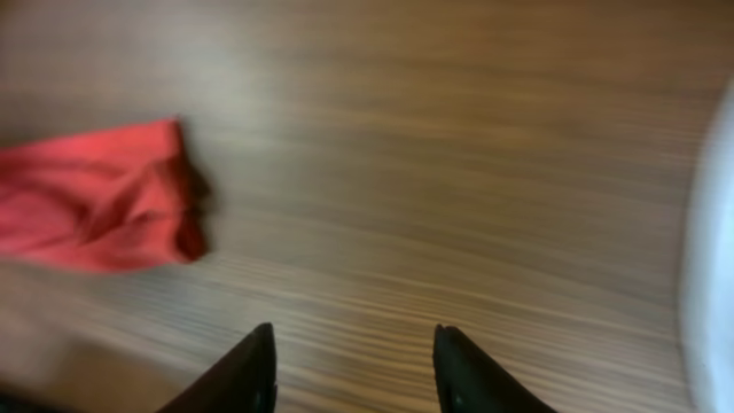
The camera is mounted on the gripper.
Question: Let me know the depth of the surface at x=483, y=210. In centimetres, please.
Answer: It's about 29.7 centimetres away.

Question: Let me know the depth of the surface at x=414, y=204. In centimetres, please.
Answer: It's about 30.8 centimetres away.

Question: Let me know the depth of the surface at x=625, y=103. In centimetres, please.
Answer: It's about 26.7 centimetres away.

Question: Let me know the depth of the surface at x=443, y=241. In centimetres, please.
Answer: It's about 30.7 centimetres away.

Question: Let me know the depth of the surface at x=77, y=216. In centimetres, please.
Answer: It's about 36.2 centimetres away.

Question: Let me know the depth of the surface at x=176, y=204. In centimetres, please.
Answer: It's about 35.2 centimetres away.

